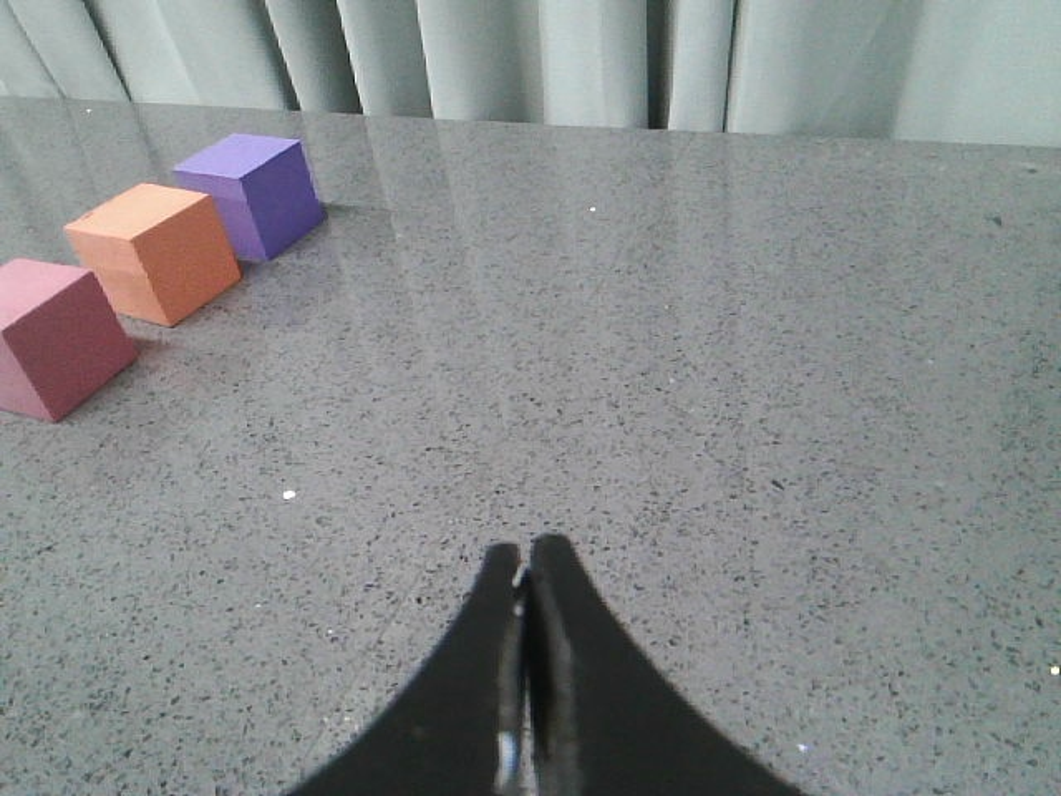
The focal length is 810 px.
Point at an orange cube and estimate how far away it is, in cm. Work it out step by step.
Pixel: (156, 247)
Opposite edges: (125, 193), (192, 311)
Size in the image = sqrt((192 - 125)**2 + (311 - 193)**2) = 136 px
Actual size ~ 8.4 cm
Distance from the camera = focal length * actual size / size in the image = 810 * 8.4 / 136 = 50.0 cm
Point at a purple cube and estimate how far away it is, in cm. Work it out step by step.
Pixel: (256, 174)
Opposite edges: (222, 139), (294, 240)
Size in the image = sqrt((294 - 222)**2 + (240 - 139)**2) = 124 px
Actual size ~ 8.2 cm
Distance from the camera = focal length * actual size / size in the image = 810 * 8.2 / 124 = 53.6 cm
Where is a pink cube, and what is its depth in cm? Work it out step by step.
Pixel: (63, 344)
Opposite edges: (67, 266), (67, 413)
Size in the image = 413 - 266 = 147 px
Actual size ~ 7.7 cm
Distance from the camera = focal length * actual size / size in the image = 810 * 7.7 / 147 = 42.4 cm
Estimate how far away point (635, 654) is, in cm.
8.3
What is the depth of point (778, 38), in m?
0.570
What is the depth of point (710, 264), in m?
0.479
